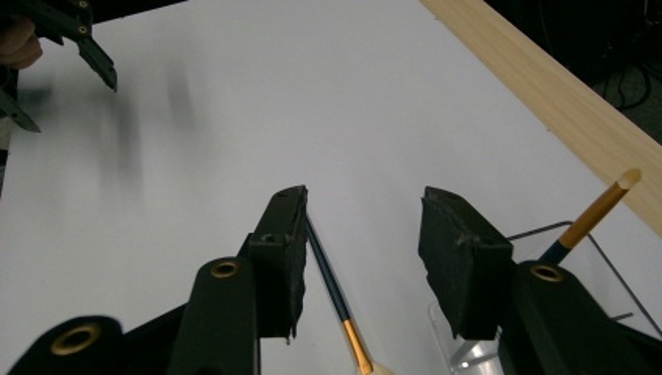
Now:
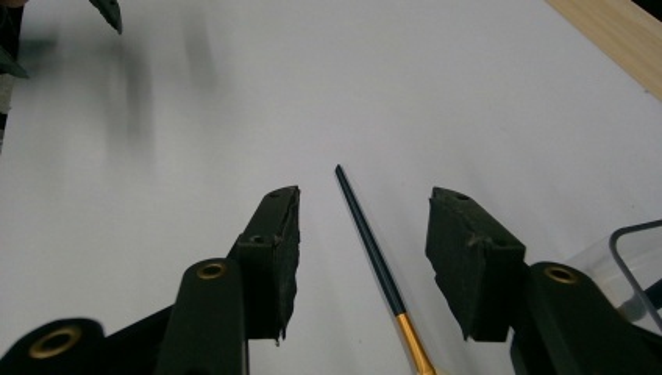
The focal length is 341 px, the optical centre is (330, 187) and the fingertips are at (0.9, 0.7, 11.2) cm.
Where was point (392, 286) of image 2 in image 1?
[339, 297]
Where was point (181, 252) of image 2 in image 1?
[167, 267]
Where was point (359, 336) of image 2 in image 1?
[313, 340]
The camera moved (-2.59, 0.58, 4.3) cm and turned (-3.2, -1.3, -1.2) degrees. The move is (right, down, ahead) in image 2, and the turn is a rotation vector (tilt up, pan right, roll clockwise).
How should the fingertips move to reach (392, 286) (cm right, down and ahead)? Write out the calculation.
Match in image 1: (339, 297)
Lens distortion: small
With the camera's turn undone = (339, 297) rotated by (3.2, 1.3, 1.2) degrees = (344, 277)
Parallax in x = 344 - 392 = -48 px
Pixels from centre = 344 - 330 = 14 px
Depth = (focal length · move right - pixels from centre · move ahead) / parallax = (341 · (-2.59) - 14 · 4.3) / (-48) = (-883.19 - 60.2) / (-48) = -943.39 / (-48) = 19.7 cm
Right of the camera = (x - centre x) · depth / focal length = (392 - 330) · 19.7 / 341 = 3.6 cm
Down from the camera = (y - centre y) · depth / focal length = (286 - 187) · 19.7 / 341 = 5.7 cm
From the fingertips = (right, down, depth) - fingertips = (3.6, 5.7, 19.7) - (0.9, 0.7, 11.2) = (2.7, 5.0, 8.5) cm
Between the fingers? no
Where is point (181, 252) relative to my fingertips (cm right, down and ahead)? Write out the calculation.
Match in image 1: (167, 267)
Lens distortion: small
With the camera's turn undone = (167, 267) rotated by (3.2, 1.3, 1.2) degrees = (177, 243)
Parallax in y = 243 - 252 = -9 px, too small to triangulate
Depth ≈ 22.9 cm
Right of the camera = (x - centre x) · depth / focal length = (181 - 330) · 22.9 / 341 = -10.0 cm
Down from the camera = (y - centre y) · depth / focal length = (252 - 187) · 22.9 / 341 = 4.4 cm
From the fingertips = (right, down, depth) - fingertips = (-10.0, 4.4, 22.9) - (0.9, 0.7, 11.2) = (-10.9, 3.7, 11.7) cm
Between the fingers? no
